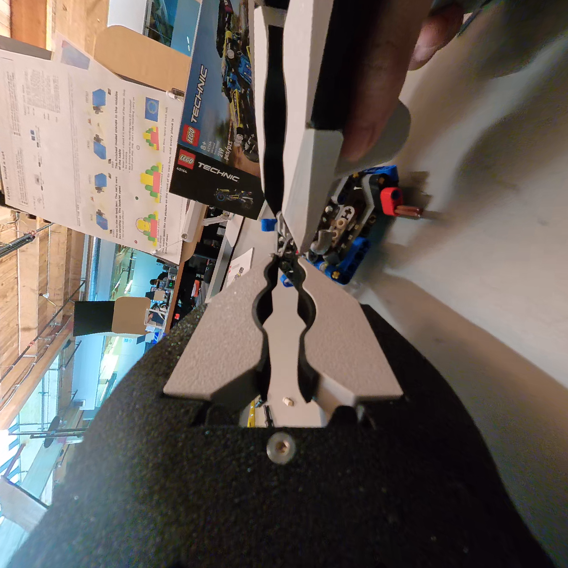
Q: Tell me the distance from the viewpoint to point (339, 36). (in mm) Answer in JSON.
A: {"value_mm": 67}
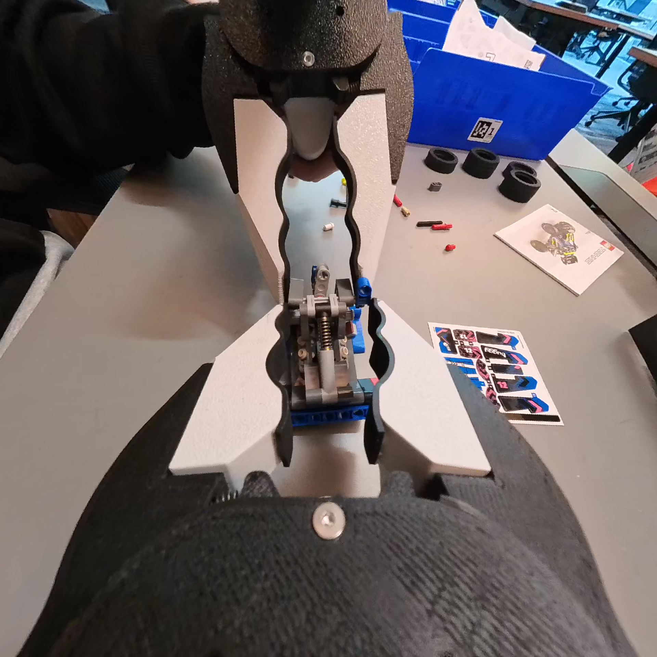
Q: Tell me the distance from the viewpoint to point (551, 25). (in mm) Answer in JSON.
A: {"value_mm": 2313}
